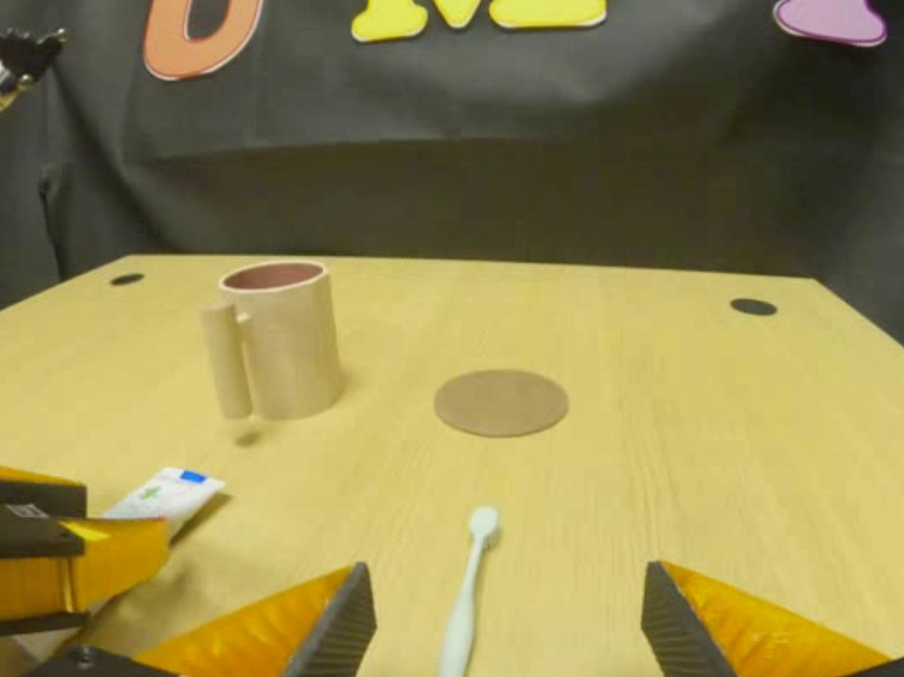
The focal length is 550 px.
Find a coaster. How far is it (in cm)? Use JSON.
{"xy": [495, 404], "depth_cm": 36.0}
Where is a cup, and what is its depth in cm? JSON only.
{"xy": [267, 322], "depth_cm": 29.8}
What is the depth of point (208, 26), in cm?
63.4
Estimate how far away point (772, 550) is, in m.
0.224
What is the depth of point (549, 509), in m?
0.262
